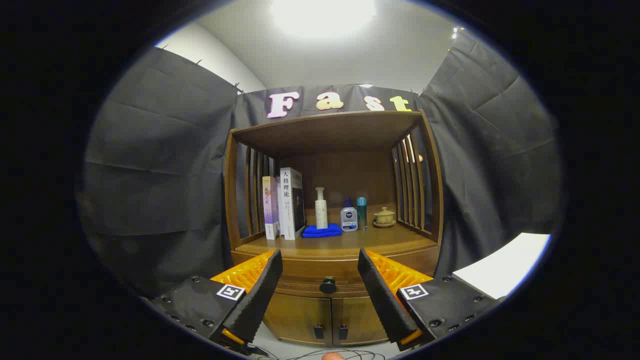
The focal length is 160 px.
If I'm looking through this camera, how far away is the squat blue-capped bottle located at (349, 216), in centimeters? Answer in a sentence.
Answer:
Relative to the camera, the squat blue-capped bottle located at (349, 216) sits at a depth of 58.7 centimeters.
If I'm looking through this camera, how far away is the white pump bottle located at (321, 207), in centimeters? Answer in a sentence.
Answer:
Relative to the camera, the white pump bottle located at (321, 207) sits at a depth of 60.3 centimeters.
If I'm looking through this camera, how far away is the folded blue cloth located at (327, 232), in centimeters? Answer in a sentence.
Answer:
Relative to the camera, the folded blue cloth located at (327, 232) sits at a depth of 53.8 centimeters.
